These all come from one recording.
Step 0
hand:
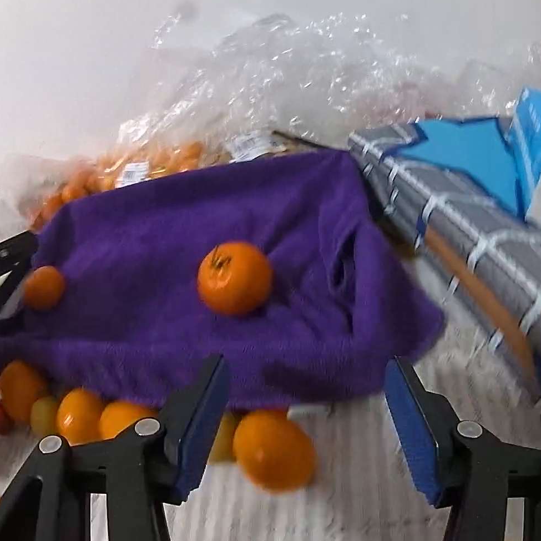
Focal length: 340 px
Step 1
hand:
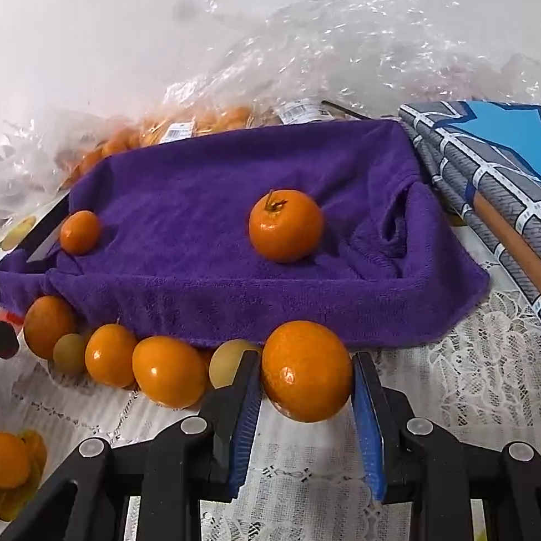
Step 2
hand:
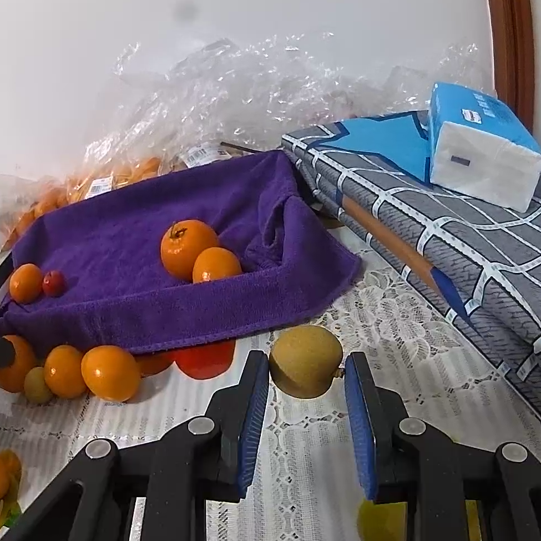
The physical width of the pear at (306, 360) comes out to 24 mm.
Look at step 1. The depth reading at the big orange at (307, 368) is 101 mm.
